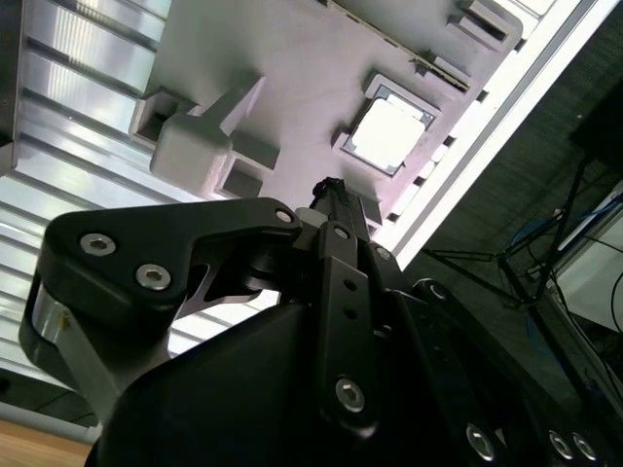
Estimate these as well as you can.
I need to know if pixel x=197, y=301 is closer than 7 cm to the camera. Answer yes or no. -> No.
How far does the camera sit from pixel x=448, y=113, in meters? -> ~0.287 m.
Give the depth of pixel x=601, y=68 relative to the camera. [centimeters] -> ~102.0 cm.
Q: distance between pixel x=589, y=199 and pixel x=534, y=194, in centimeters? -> ~17.5 cm.
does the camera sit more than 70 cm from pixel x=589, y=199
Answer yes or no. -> Yes.
